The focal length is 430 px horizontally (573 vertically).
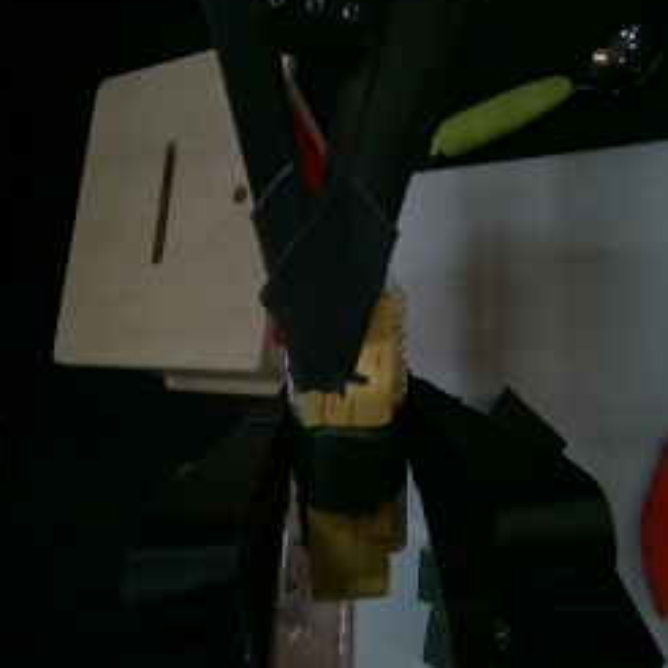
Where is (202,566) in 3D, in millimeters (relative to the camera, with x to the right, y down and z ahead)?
(-22, 29, 70)

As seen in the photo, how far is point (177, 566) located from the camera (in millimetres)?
70

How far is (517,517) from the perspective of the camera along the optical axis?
2.84 inches

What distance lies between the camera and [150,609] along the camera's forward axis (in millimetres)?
69

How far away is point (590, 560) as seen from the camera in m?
0.072

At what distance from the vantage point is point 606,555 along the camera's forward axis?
0.235ft

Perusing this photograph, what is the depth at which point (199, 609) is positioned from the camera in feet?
0.229

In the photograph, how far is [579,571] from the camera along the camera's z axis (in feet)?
0.235

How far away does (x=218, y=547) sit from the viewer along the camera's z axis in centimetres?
7.1

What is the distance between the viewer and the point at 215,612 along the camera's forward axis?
0.070 meters
